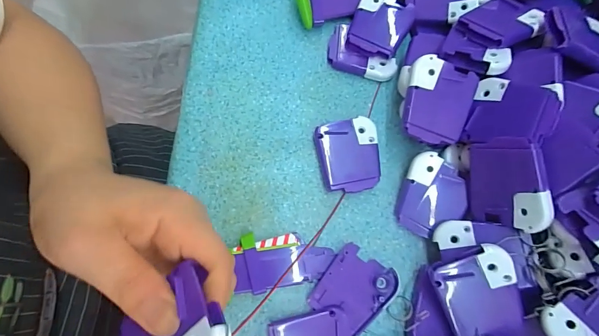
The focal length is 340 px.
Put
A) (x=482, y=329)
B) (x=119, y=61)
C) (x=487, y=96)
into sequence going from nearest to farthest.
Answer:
(x=482, y=329)
(x=487, y=96)
(x=119, y=61)

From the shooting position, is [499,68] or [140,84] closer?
[499,68]

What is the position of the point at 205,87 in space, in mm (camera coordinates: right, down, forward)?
(-83, -71, 302)

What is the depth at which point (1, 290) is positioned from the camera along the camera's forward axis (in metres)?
0.216

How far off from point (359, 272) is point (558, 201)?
14.0 centimetres

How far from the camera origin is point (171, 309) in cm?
15.6

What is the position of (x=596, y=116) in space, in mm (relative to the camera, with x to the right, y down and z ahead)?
(200, -35, 231)

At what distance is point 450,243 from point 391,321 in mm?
74

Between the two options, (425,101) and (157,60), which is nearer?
(425,101)

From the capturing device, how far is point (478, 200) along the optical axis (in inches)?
9.92

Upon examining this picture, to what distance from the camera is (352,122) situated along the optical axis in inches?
11.37

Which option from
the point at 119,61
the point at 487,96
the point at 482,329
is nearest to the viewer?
the point at 482,329

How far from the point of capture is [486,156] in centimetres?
24.5

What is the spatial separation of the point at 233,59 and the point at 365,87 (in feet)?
0.409

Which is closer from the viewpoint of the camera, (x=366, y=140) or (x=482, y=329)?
(x=482, y=329)

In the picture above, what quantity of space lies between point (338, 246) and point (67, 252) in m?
0.181

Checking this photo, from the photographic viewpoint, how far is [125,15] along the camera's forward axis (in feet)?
2.704

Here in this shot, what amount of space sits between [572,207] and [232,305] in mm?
238

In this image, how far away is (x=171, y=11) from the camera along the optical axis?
0.815 meters

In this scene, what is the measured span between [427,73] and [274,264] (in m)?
0.186

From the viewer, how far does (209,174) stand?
28.0cm

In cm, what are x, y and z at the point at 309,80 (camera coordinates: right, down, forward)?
(0.9, -8.0, 31.3)

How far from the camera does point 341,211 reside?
28.0 centimetres
